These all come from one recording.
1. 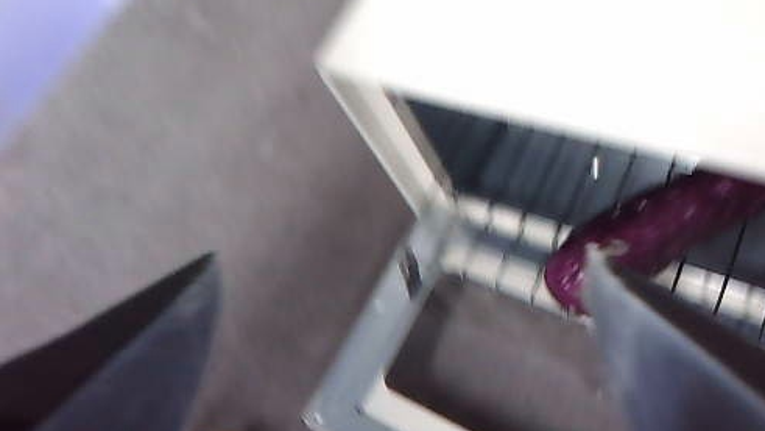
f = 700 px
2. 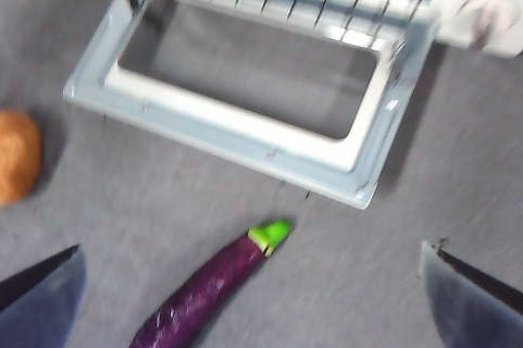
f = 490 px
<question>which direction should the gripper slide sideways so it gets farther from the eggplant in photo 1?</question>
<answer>left</answer>
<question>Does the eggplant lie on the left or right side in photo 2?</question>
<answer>left</answer>
